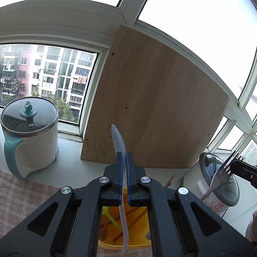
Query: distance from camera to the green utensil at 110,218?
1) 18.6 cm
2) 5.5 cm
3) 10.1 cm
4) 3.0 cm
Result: 1
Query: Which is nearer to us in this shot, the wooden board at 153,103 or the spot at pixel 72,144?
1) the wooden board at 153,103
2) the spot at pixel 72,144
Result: 1
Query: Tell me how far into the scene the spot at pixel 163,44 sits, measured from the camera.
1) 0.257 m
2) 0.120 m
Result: 1
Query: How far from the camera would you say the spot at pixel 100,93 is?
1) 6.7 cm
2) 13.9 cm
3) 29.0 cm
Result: 3
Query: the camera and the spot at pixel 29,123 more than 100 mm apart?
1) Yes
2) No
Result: 1
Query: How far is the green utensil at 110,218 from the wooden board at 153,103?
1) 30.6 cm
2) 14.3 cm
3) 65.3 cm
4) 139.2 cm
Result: 1
